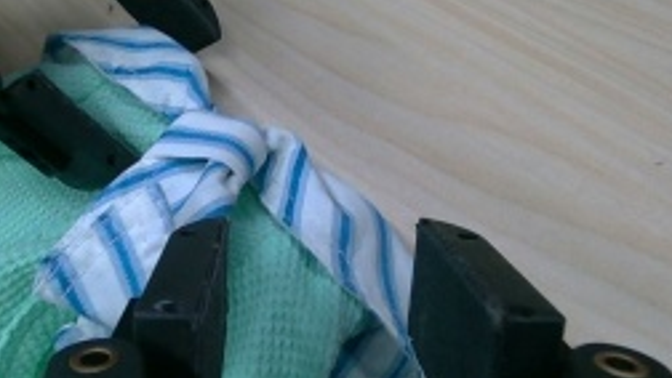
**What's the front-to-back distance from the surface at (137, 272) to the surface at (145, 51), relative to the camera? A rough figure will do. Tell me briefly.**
About 0.06 metres further away.

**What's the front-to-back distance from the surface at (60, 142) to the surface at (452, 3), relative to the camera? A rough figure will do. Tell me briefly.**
About 0.07 metres further away.

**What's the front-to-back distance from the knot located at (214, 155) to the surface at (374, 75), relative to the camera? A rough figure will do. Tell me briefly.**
About 0.06 metres further away.

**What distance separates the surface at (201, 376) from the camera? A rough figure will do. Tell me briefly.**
It's 0.07 metres away.

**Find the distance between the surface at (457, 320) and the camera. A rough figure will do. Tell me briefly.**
Depth: 0.08 metres.

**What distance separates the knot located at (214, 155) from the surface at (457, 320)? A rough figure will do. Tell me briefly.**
0.07 metres

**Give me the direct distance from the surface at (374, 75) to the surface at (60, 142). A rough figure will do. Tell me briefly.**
About 0.10 metres, straight-line.

